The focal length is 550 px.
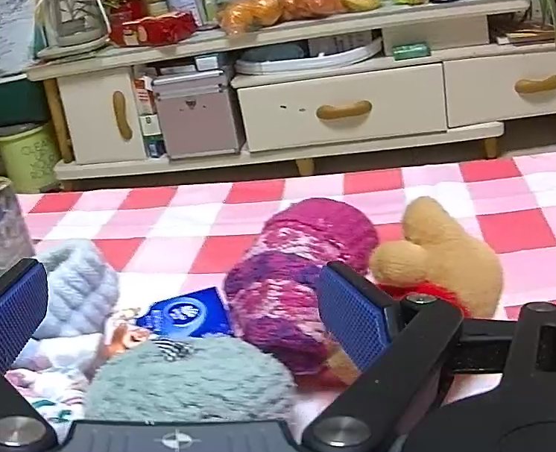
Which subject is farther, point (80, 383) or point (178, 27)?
point (178, 27)

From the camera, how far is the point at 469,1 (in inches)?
48.52

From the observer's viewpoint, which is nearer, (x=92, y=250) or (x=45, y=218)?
(x=92, y=250)

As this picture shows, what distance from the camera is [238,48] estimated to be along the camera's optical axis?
1321 millimetres

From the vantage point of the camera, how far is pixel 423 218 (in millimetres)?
259

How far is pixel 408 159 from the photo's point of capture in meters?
1.418

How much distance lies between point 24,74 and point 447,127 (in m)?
1.186

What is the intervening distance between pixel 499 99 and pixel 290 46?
21.89 inches

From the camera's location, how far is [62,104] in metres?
1.466

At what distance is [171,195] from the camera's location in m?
0.513

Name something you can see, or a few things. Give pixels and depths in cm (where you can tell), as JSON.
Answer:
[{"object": "knitted roll", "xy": [304, 283]}, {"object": "blue packet", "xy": [188, 312], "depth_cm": 31.0}]

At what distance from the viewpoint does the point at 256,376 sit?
0.761 feet

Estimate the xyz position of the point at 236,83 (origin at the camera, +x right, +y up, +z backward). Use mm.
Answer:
(-100, 354, -1353)

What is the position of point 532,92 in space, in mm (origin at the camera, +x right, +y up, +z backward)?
(656, 309, -1279)

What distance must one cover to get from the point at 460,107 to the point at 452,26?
0.660 ft

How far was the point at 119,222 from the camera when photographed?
0.481 metres

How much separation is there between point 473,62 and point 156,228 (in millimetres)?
1068

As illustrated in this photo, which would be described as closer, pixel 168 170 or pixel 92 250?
pixel 92 250
